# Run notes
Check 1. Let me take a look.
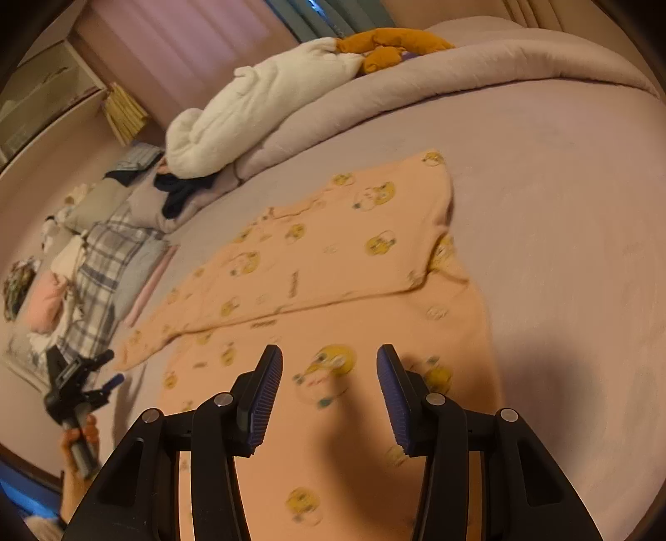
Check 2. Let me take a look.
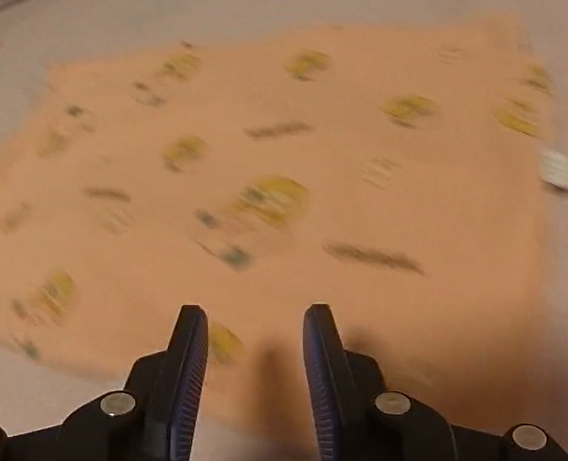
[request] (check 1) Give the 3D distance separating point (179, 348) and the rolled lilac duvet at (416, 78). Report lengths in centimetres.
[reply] 53.1 centimetres.
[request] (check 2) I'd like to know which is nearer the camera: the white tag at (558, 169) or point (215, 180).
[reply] The white tag at (558, 169).
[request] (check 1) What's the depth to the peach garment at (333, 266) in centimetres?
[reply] 20.3 centimetres.
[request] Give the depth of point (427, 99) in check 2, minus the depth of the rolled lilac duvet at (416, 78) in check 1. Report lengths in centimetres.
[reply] -8.8 centimetres.
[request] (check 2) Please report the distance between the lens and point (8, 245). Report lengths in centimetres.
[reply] 23.8 centimetres.
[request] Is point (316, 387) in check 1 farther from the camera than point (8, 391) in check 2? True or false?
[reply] False.
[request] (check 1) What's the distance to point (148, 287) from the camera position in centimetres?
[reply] 52.3 centimetres.
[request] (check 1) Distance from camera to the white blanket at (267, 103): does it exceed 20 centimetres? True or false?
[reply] True.
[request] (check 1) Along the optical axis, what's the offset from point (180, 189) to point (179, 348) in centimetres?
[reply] -32.9 centimetres.
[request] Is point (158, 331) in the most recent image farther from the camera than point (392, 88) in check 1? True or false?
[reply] False.
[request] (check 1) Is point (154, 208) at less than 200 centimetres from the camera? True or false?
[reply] True.
